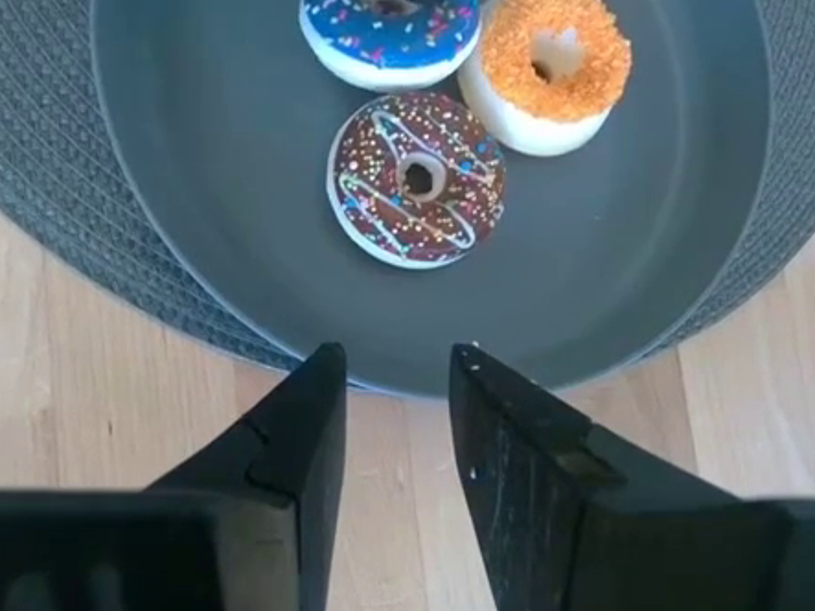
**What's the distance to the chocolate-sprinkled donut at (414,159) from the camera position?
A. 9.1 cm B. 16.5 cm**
B. 16.5 cm

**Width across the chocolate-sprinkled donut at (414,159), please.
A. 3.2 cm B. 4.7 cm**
B. 4.7 cm

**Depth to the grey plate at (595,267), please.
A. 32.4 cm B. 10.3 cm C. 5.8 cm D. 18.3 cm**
D. 18.3 cm

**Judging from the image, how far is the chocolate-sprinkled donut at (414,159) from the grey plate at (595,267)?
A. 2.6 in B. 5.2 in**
A. 2.6 in

